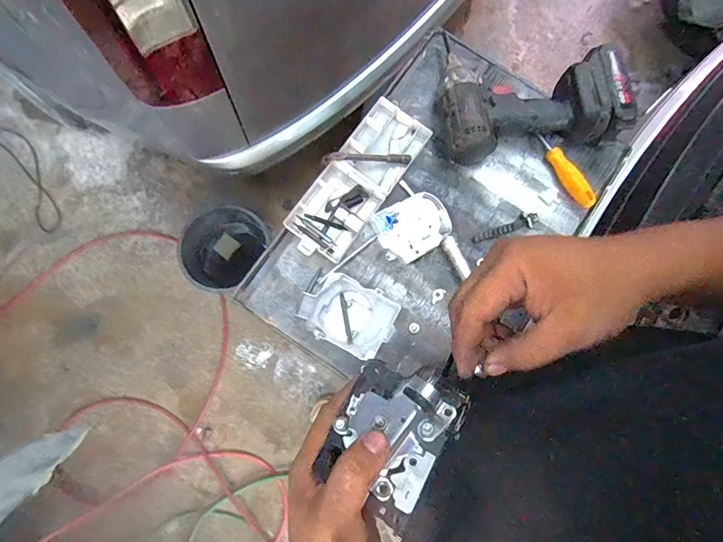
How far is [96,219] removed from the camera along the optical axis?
1.421 m

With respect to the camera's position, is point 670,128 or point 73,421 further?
point 73,421

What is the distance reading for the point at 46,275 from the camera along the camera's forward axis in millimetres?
1405

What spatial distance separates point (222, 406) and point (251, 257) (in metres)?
0.480

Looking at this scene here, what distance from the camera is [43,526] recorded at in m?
1.213

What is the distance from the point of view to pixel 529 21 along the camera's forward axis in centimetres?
154.9

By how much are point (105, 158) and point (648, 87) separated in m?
1.913

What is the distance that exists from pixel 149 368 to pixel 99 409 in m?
0.192

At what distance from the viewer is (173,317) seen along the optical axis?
1356mm

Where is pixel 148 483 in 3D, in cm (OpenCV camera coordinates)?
(-64.7, 64.5, 126.1)

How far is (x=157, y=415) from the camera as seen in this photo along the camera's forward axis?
4.280 ft

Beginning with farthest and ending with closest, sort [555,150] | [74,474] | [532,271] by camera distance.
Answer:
1. [74,474]
2. [555,150]
3. [532,271]

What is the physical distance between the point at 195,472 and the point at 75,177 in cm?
107.1

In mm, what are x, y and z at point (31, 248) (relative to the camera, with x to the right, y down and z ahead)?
(-1129, -78, 1420)

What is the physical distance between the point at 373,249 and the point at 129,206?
1.213m

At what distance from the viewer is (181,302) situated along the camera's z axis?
1.360 meters

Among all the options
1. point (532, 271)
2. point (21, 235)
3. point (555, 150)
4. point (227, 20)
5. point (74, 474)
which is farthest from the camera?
point (21, 235)

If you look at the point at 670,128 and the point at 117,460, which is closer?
the point at 670,128

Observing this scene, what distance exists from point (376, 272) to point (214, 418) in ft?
3.358

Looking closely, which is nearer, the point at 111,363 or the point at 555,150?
the point at 555,150

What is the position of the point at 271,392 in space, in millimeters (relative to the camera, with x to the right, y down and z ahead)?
(-291, 393, 1341)

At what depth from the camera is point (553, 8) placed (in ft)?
5.094

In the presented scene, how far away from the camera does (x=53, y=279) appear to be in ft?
4.591
